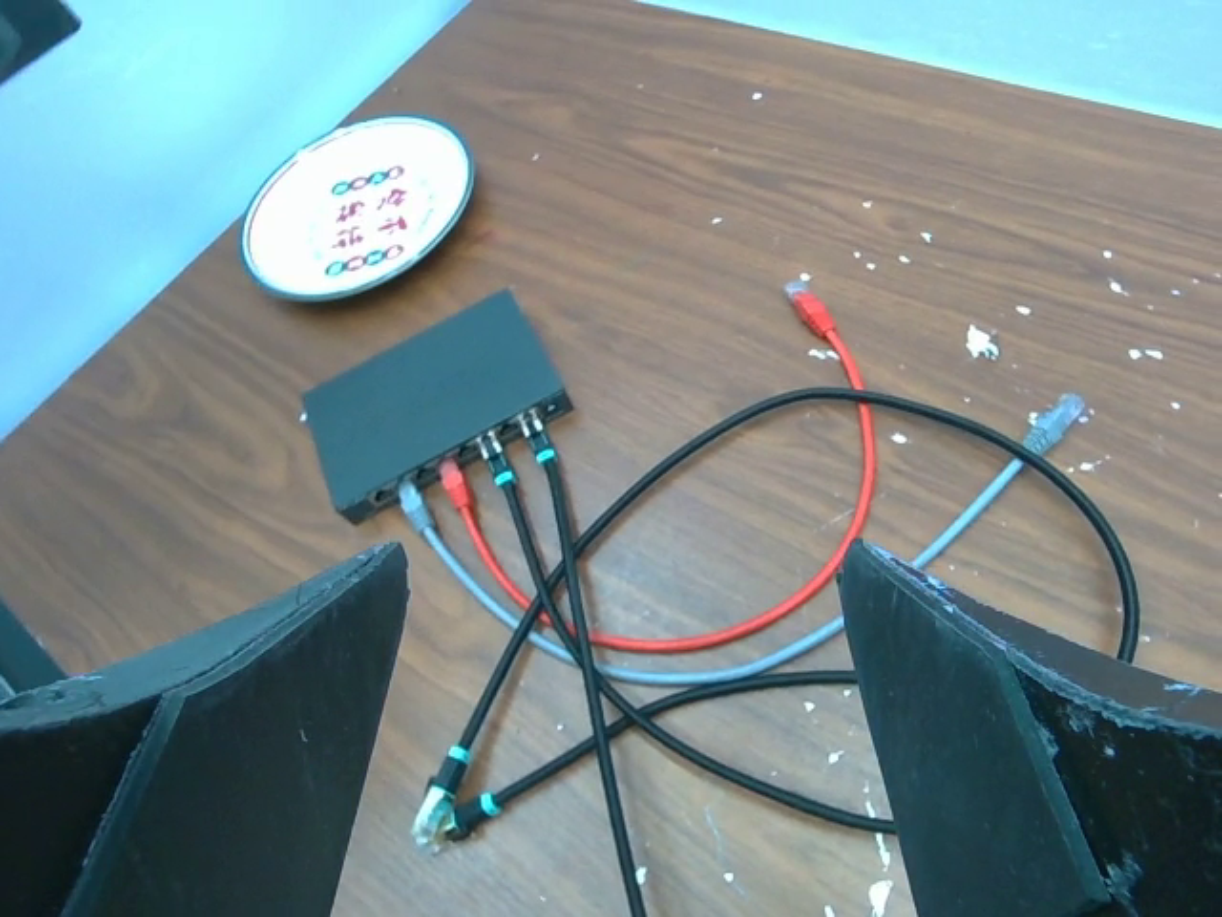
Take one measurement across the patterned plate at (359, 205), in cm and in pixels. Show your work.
True span ≈ 19.8 cm
Opposite edges: (251, 272), (465, 144)
Apparent span = sqrt((465 - 251)^2 + (272 - 144)^2) = 249 px
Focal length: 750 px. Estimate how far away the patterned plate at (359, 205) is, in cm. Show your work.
Distance = focal length * true span / apparent span = 750 * 19.8 / 249 = 59.6 cm
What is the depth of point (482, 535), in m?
0.451
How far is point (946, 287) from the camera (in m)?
0.468
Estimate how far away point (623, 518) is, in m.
0.437
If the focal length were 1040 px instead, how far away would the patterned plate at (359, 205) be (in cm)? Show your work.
Distance = focal length * true span / apparent span = 1040 * 19.8 / 249 = 82.7 cm
